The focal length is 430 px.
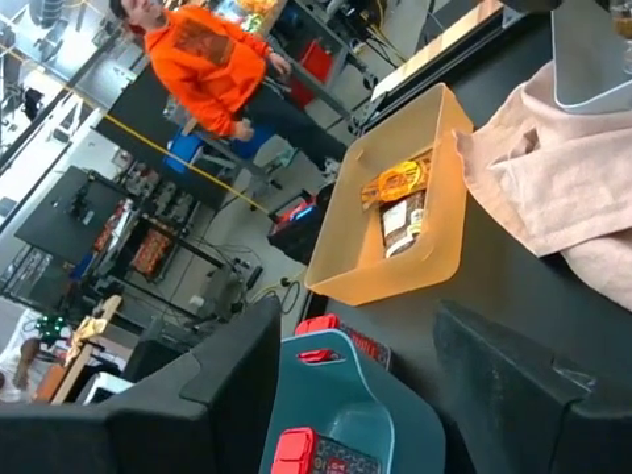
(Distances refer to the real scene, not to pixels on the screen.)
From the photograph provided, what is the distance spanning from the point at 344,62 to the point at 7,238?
3.585 m

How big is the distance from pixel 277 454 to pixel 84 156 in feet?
17.002

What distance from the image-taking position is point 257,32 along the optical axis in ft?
9.452

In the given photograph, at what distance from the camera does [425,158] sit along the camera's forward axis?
579 mm

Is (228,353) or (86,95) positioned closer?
(228,353)

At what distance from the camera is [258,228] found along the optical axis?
159.76 inches

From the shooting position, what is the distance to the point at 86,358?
8.498ft

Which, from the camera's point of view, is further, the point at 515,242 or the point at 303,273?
the point at 303,273

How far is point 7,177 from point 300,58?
339.1cm

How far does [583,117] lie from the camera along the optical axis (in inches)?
12.07

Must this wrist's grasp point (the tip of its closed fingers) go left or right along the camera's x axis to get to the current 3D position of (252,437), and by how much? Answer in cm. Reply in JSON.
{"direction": "left", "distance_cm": 2.3}

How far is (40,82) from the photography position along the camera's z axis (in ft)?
15.561

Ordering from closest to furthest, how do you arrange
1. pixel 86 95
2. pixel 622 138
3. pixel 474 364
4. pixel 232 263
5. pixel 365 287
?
pixel 474 364, pixel 622 138, pixel 365 287, pixel 232 263, pixel 86 95

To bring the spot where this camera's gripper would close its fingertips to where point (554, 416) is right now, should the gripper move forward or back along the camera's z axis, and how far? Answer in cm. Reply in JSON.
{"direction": "back", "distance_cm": 5.0}

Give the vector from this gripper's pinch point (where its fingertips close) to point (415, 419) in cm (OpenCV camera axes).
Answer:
(6.0, 11.1, 19.5)

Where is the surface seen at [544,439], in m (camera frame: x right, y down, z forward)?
(0.034, 0.030, 0.061)

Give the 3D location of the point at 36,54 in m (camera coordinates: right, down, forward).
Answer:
(-2.993, -1.950, 4.561)

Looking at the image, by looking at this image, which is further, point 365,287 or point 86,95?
point 86,95

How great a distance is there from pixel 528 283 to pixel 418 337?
0.389 feet

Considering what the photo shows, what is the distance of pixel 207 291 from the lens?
3.792m

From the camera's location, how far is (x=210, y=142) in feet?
12.913

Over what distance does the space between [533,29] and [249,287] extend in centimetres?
308.0

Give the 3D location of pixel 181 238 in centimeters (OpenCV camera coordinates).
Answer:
(-118.7, 1.9, 376.4)

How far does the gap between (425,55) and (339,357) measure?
0.643 meters

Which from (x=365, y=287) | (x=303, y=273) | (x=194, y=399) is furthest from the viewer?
(x=303, y=273)

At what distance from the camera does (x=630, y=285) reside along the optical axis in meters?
0.265

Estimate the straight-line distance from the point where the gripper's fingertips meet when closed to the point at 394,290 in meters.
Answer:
0.372
